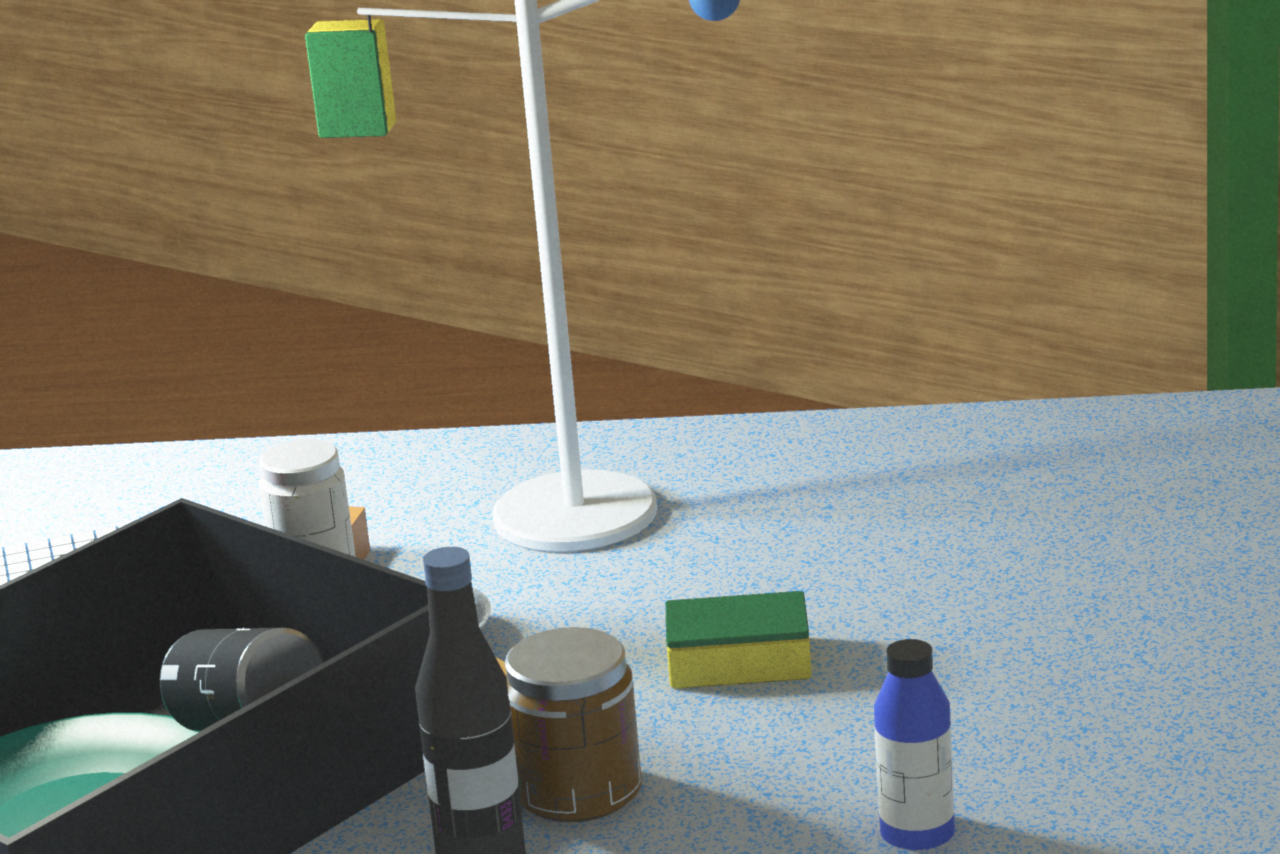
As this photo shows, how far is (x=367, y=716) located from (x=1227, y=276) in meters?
2.100

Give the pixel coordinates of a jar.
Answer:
[573, 724]

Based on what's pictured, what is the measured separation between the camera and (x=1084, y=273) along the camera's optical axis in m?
4.310

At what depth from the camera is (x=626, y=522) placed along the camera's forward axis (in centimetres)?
238.2

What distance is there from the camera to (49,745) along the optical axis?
2.103m

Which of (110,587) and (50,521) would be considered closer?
(110,587)

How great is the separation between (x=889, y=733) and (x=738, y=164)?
9.184 feet

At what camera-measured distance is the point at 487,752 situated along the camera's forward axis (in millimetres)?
1880

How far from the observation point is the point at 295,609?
2.182 m

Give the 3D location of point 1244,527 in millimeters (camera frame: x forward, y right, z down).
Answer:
(2317, 483, 80)

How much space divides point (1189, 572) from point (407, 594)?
618 millimetres

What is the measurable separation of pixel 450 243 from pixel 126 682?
9.501ft

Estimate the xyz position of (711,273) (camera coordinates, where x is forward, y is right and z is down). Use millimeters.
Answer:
(4739, 117, -251)

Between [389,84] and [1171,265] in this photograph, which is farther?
[1171,265]

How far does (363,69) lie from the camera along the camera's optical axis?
2.295m

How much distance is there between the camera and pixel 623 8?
464.2cm

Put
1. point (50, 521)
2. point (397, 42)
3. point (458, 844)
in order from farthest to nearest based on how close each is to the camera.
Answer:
point (397, 42)
point (50, 521)
point (458, 844)

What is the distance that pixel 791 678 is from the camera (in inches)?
84.32
